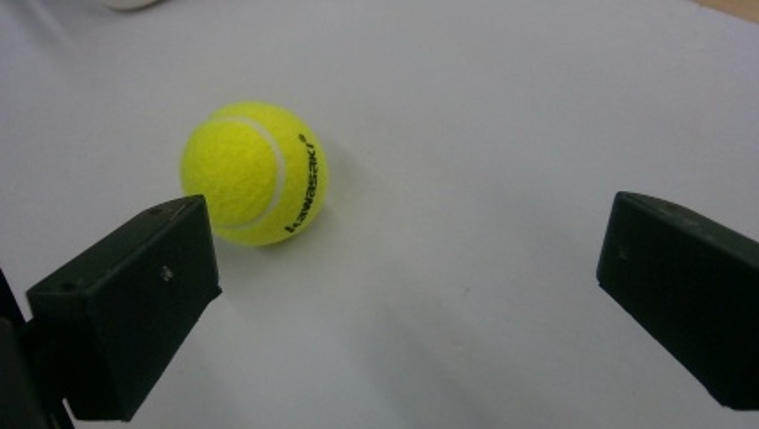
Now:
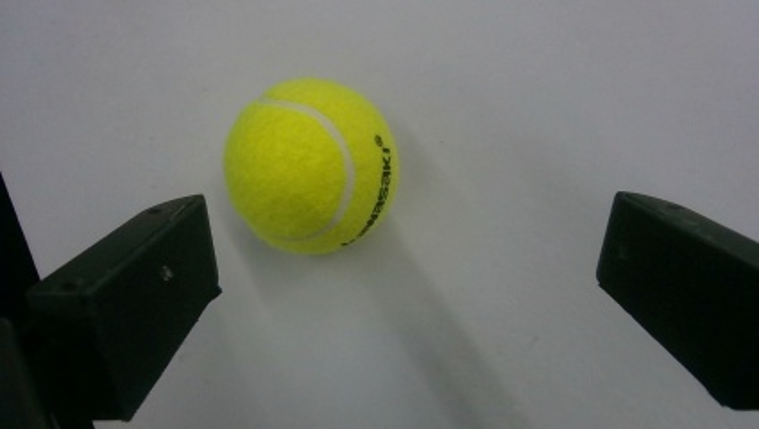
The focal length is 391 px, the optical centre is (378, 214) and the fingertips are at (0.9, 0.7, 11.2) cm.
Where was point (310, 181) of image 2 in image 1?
[248, 169]
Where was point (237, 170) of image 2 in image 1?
[190, 174]
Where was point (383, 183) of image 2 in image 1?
[311, 170]
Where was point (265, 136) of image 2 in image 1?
[210, 142]
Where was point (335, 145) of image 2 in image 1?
[265, 141]
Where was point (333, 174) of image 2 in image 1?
[266, 162]
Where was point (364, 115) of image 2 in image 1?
[288, 120]
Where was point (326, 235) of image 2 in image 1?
[269, 216]
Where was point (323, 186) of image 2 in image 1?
[259, 172]
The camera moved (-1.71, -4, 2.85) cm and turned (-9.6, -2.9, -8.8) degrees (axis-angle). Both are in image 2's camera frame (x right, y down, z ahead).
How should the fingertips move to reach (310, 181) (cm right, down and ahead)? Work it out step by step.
In image 1: (248, 169)
Lens distortion: small
With the camera's turn undone = (248, 169) rotated by (9.6, 2.9, 8.8) degrees = (279, 83)
Disparity in y = 83 - 181 = -98 px
Pixels from centre = 83 - 214 = -131 px
Depth = (focal length × move down - pixels from centre × move ahead) / disparity = (391 × (-4) - (-131) × 2.85) / (-98) = (-1564 - (-373.35)) / (-98) = -1190.65 / (-98) = 12.1 cm
Right of the camera = (x - centre x) × depth / focal length = (310 - 378) × 12.1 / 391 = -2.1 cm
Down from the camera = (y - centre y) × depth / focal length = (181 - 214) × 12.1 / 391 = -1.0 cm
From the fingertips = (right, down, depth) - fingertips = (-2.1, -1.0, 12.1) - (0.9, 0.7, 11.2) = (-3.0, -1.7, 0.9) cm
Would closing now pinch that exact spot? maybe
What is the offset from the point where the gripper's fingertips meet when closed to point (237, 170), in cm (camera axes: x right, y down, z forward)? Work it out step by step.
In image 1: (190, 174)
Lens distortion: small
With the camera's turn undone = (190, 174) rotated by (9.6, 2.9, 8.8) degrees = (221, 80)
Disparity in y = 80 - 170 = -90 px
Pixels from centre = 80 - 214 = -134 px
Depth = (focal length × move down - pixels from centre × move ahead) / disparity = (391 × (-4) - (-134) × 2.85) / (-90) = (-1564 - (-381.9)) / (-90) = -1182.1 / (-90) = 13.1 cm
Right of the camera = (x - centre x) × depth / focal length = (237 - 378) × 13.1 / 391 = -4.7 cm
Down from the camera = (y - centre y) × depth / focal length = (170 - 214) × 13.1 / 391 = -1.5 cm
From the fingertips = (right, down, depth) - fingertips = (-4.7, -1.5, 13.1) - (0.9, 0.7, 11.2) = (-5.6, -2.2, 1.9) cm
Would closing now pinch that exact spot? no
